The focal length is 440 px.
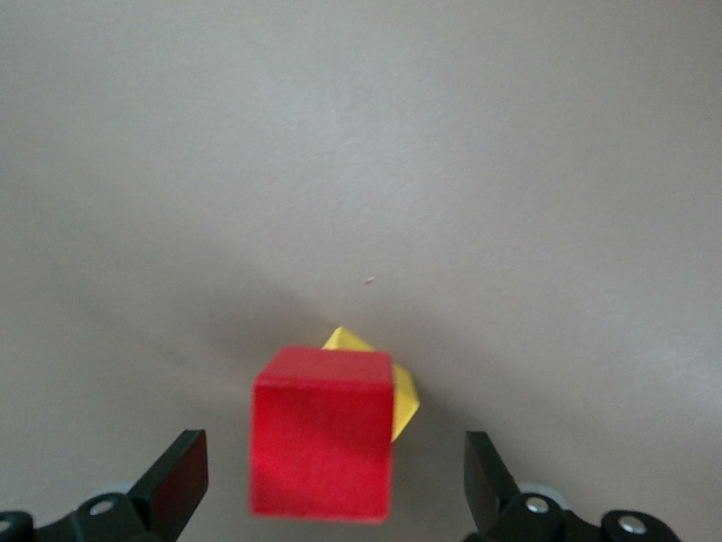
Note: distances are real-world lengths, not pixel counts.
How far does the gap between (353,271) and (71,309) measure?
0.161 meters

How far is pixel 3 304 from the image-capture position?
0.804ft

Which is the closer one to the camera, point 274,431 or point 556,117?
point 274,431

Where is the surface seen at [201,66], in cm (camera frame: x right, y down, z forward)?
(-8.8, -11.3, 23.3)

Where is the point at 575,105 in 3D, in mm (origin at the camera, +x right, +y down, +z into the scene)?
(113, -91, 233)

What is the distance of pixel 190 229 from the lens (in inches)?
9.48

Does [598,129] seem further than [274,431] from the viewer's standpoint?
Yes

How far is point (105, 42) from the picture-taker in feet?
0.764

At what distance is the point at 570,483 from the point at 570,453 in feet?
0.061

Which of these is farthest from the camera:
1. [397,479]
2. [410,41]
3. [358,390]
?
[397,479]

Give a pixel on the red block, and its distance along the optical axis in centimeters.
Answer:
[325,436], 14.5 centimeters

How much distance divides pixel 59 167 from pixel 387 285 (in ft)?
0.631

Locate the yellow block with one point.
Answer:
[403,393]

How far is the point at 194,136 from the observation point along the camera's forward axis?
0.776 ft

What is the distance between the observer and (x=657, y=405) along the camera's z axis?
0.813 ft

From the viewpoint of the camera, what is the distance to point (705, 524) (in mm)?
254

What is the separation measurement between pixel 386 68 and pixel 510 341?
164mm

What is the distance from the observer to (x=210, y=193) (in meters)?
0.239

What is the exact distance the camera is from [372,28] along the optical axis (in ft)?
0.757
